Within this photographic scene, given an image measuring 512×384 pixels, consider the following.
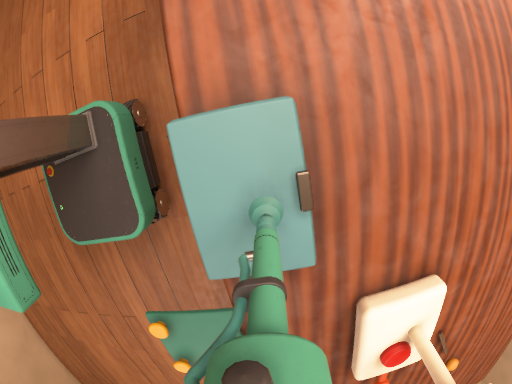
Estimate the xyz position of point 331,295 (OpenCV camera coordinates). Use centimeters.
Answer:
(11.6, 15.9, 33.9)

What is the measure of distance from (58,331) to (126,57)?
2390mm

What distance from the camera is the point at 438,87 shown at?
0.247 m

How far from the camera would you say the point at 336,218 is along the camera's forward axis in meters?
0.303

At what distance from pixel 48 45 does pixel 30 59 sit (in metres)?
0.186

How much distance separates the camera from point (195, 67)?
0.839 feet

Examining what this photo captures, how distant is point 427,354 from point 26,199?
6.535ft

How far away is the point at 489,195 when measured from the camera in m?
0.285

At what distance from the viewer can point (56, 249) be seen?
119.8 cm

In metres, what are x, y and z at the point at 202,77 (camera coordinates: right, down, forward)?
(-0.063, -0.134, 0.259)

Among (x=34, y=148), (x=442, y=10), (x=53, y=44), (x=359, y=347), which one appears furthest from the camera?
(x=53, y=44)

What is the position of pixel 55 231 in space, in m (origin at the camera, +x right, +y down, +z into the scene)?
(-1.266, 0.250, 1.158)

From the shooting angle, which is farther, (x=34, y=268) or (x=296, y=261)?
(x=34, y=268)

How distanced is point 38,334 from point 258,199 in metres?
3.172

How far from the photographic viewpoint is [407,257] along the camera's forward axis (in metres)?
0.318

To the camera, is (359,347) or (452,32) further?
(359,347)

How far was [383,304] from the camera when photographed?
300 mm

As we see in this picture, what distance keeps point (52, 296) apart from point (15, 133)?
1.712 metres

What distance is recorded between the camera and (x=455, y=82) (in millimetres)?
241

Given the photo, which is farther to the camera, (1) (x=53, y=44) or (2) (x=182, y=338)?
(1) (x=53, y=44)

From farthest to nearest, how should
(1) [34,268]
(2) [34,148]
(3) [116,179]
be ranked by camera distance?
1. (1) [34,268]
2. (3) [116,179]
3. (2) [34,148]

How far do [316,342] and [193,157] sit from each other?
37.4 centimetres

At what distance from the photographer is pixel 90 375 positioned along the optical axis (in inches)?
66.57
